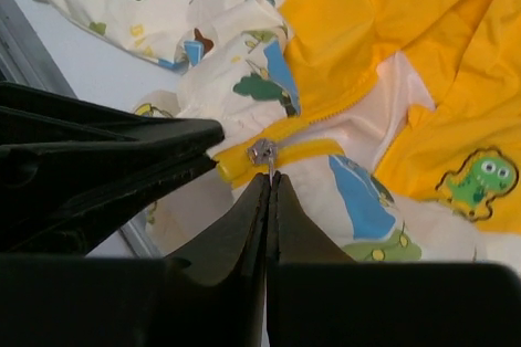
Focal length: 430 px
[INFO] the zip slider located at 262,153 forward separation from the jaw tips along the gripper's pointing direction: 0.5 in.
